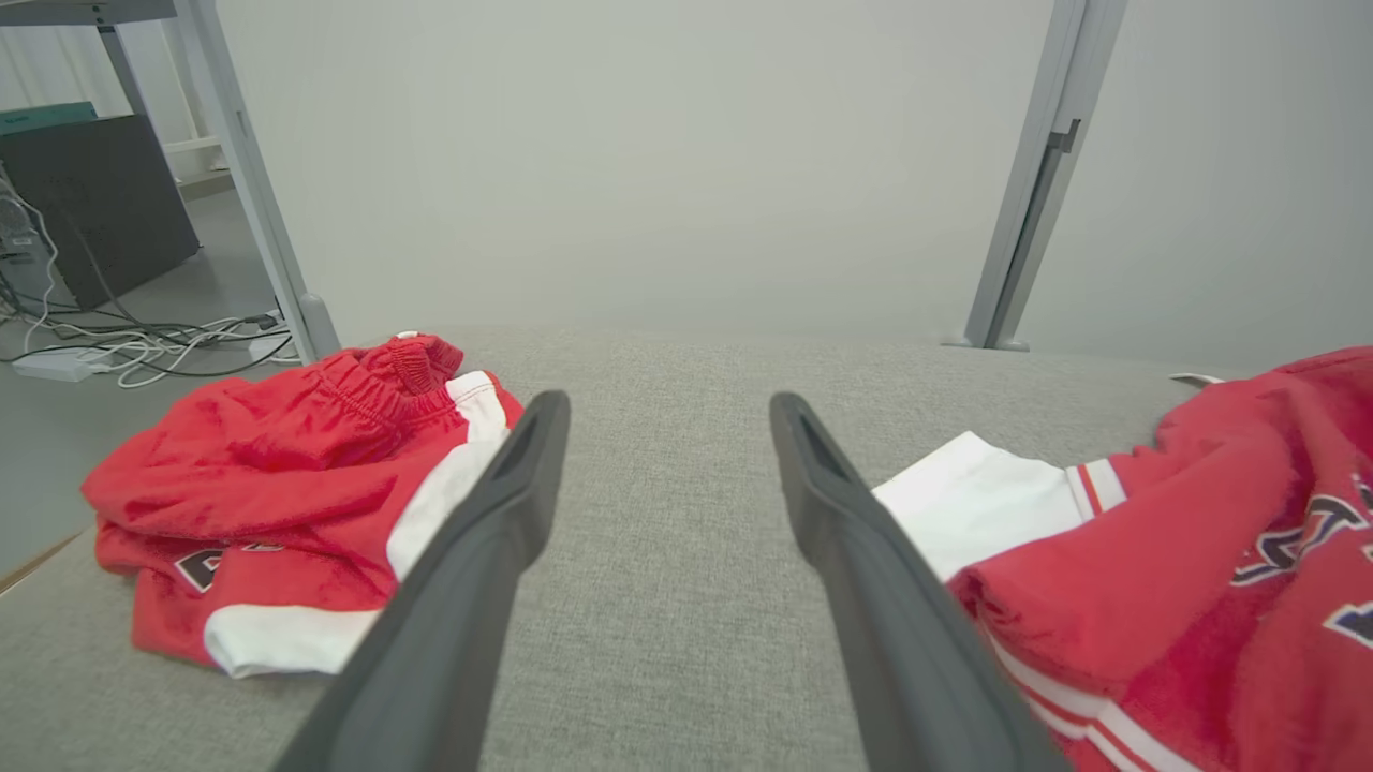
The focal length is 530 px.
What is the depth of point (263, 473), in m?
0.233
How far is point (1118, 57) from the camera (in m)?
0.504
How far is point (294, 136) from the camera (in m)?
0.686
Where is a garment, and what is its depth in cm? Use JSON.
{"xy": [274, 502], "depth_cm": 19.9}
